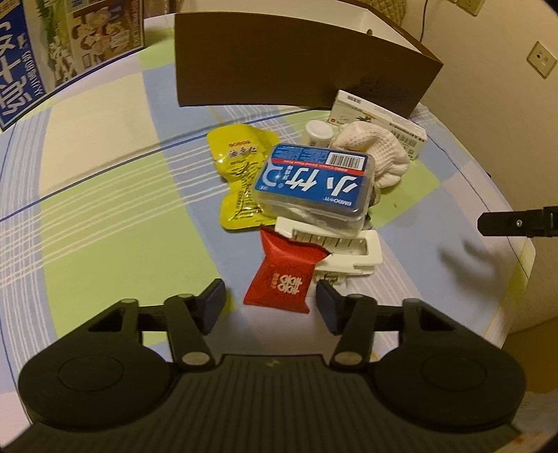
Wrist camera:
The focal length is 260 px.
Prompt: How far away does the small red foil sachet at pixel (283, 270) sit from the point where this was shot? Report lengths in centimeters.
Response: The depth is 15.3 centimeters.

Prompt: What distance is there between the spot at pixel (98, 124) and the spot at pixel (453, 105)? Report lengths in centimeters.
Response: About 99.0 centimeters.

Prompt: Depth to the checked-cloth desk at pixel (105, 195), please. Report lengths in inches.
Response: 8.0 inches, roughly.

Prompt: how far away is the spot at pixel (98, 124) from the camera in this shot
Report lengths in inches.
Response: Roughly 9.4 inches.

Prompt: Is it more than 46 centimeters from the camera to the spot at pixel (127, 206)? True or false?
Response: false

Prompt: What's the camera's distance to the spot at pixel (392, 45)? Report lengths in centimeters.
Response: Around 22.9 centimeters.

